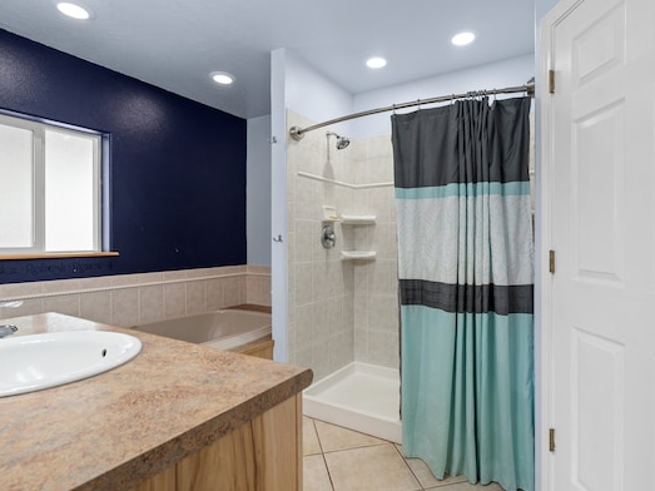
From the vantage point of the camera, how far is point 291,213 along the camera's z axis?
239 cm

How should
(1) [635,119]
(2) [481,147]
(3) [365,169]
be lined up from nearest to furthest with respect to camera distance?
(1) [635,119] < (2) [481,147] < (3) [365,169]

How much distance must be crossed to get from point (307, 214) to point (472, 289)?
1267 mm

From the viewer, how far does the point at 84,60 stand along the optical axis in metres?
2.50

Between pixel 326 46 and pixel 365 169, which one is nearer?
pixel 326 46

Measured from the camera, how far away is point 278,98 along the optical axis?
238cm

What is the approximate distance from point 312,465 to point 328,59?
254 centimetres

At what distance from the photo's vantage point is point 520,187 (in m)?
1.58

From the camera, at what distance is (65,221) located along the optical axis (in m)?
2.59

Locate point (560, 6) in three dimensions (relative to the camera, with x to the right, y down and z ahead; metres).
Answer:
(0.91, -0.93, 1.28)

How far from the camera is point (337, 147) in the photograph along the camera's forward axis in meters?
2.72

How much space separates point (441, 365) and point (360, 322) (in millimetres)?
1331

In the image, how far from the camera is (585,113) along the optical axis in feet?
3.88

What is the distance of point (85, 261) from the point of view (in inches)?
99.7

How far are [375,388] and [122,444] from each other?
8.09ft

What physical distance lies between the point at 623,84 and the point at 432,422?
165 centimetres

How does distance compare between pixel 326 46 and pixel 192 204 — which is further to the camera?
pixel 192 204

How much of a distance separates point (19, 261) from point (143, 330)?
2.78 feet

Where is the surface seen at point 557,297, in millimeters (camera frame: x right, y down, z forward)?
(922, 207, 1342)

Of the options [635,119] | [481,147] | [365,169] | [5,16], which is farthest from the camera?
[365,169]

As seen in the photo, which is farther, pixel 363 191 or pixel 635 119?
pixel 363 191

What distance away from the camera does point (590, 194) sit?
1161 mm

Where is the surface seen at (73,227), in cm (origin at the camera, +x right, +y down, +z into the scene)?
(-175, -13, 261)
